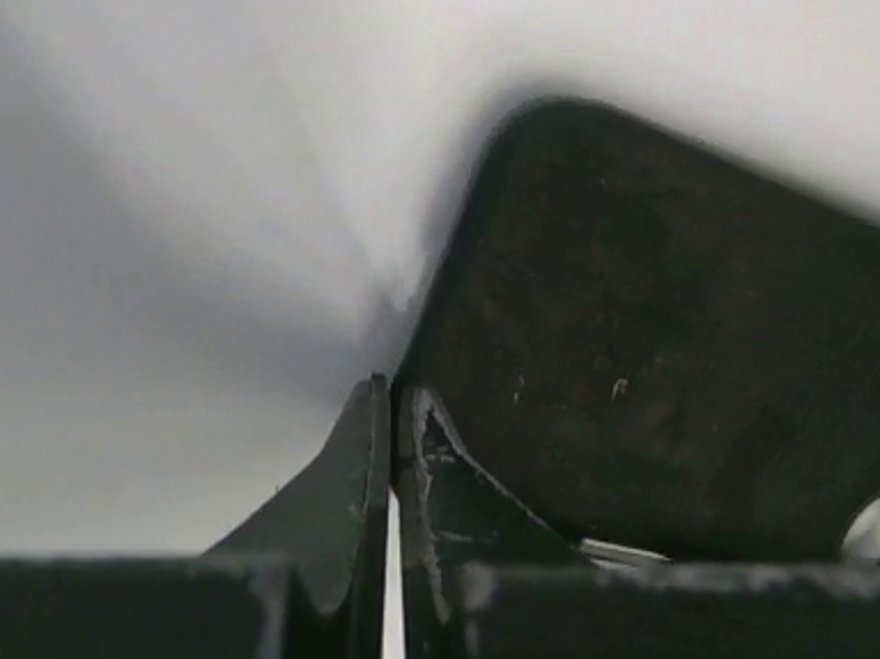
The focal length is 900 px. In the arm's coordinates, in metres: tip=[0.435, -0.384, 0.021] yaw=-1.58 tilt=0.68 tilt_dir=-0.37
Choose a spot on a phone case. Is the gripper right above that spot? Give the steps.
Phone case: at (743, 363)
Spot straight below the gripper: (393, 403)
Error right in the image ≈ 0.067 m
Error up in the image ≈ 0.002 m
Image right, in the arm's axes = (cos(yaw), sin(yaw)) = (cos(-1.58), sin(-1.58)) = (-0.009, -1.000)
Image up, in the arm's axes = (-sin(yaw), cos(yaw)) = (1.000, -0.009)
Move = error right × image right + error up × image up = 0.067 × (-0.009, -1.000) + 0.002 × (1.000, -0.009) = (0.001, -0.067) m
Goal = tip + move = (0.435, -0.384) + (0.001, -0.067) = (0.436, -0.451) m
Length of the move = √(0.001² + (-0.067)²) = 0.067 m
Lined up (within 0.02 m)? 0.067 ≥ 0.02, so no
